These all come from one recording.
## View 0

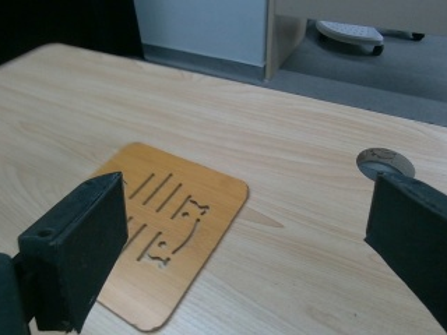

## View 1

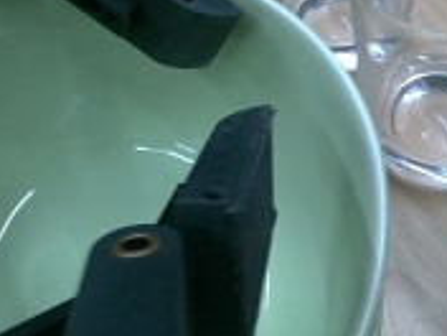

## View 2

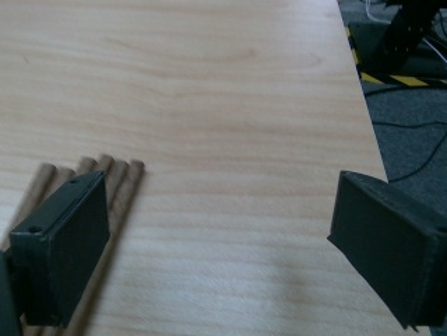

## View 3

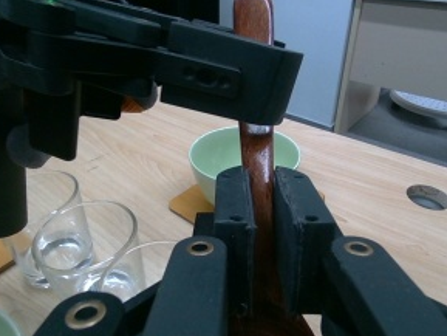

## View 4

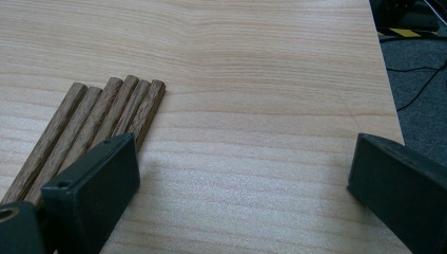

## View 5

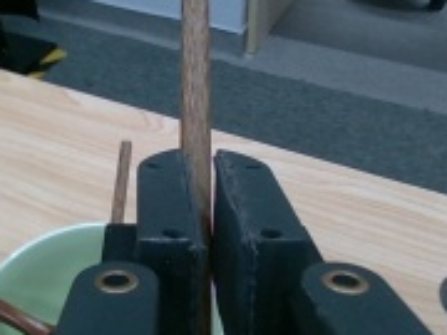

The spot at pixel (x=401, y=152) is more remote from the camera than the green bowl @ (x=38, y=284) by 106.9 cm.
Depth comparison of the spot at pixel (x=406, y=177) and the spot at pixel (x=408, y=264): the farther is the spot at pixel (x=406, y=177).
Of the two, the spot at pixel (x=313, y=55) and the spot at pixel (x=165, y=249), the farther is the spot at pixel (x=313, y=55).
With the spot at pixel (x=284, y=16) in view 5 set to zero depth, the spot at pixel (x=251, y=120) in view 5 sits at -38.7 cm.
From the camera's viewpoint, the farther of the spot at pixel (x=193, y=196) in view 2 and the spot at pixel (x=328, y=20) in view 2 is the spot at pixel (x=328, y=20) in view 2.
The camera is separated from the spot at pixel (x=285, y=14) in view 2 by 22.6 cm.
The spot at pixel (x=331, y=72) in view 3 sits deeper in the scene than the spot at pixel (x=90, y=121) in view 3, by 96.6 cm.
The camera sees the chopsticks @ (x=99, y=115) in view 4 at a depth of 10.7 cm.
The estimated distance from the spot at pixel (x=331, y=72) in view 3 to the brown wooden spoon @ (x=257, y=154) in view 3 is 160.8 cm.
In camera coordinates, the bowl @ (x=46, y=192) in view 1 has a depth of 16.6 cm.
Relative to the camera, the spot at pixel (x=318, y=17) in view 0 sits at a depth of 127.0 cm.
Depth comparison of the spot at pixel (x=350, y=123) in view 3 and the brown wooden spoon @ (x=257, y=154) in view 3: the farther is the spot at pixel (x=350, y=123) in view 3.
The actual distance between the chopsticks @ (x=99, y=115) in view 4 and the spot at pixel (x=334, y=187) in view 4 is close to 11.0 cm.
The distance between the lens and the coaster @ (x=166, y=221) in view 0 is 24.2 cm.
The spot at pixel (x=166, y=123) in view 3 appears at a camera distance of 58.5 cm.
